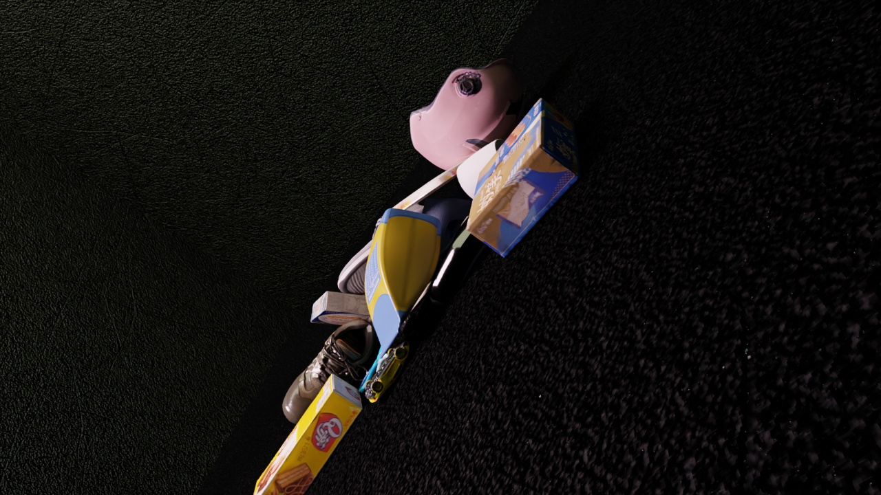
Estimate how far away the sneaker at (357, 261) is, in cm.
128.1
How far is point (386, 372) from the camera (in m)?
0.944
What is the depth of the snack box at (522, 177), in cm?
88.1
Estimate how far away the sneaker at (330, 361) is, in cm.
115.5
